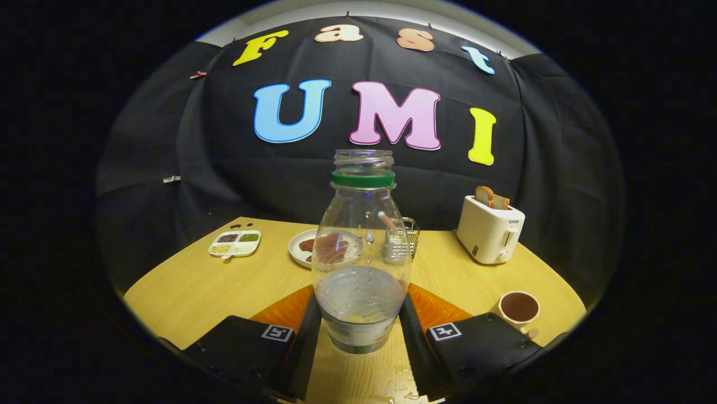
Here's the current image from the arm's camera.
Relative to the camera, is the point at column 352, row 309 farther off than the toaster at column 490, row 230?
(A) No (B) Yes
=> (A) No
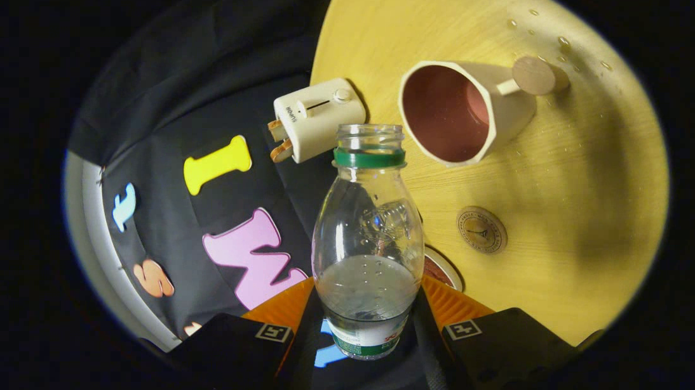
Relative to the camera, is the round wooden coaster at column 481, row 229 farther off than the white toy toaster at column 316, row 117?
(A) Yes (B) No
=> (B) No
